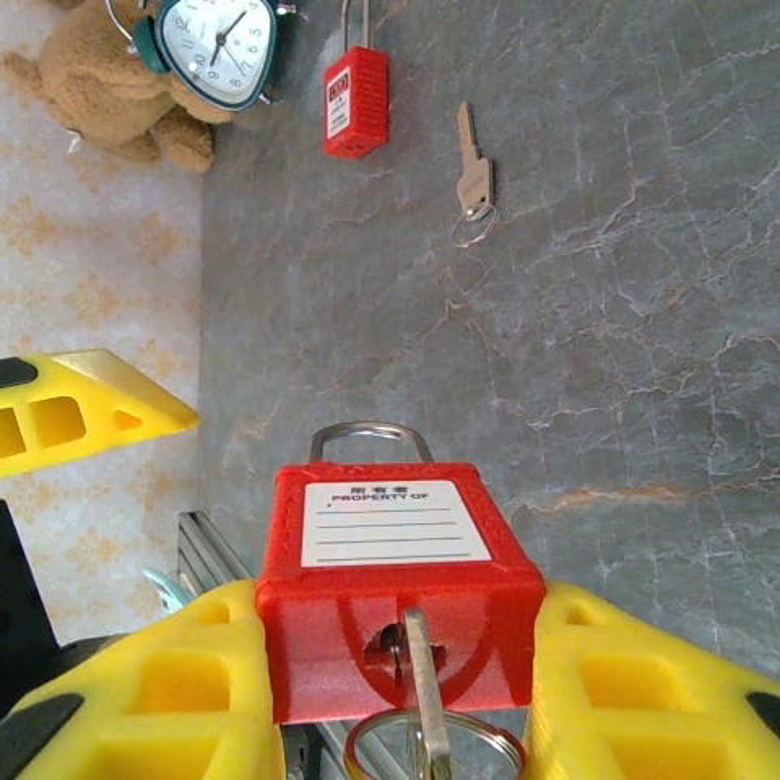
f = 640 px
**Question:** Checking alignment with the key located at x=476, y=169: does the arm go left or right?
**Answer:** Right

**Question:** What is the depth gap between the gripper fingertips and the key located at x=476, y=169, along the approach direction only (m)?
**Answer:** About 0.208 metres

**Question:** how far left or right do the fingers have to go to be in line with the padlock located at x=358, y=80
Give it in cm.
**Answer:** Left by 2.6 centimetres

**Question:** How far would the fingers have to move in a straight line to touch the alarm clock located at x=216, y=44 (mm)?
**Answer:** About 448 millimetres

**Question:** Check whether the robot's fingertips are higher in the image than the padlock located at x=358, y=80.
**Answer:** No

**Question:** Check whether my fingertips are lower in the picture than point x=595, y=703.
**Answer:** No

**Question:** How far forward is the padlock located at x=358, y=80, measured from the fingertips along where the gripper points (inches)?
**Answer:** About 11.2 inches

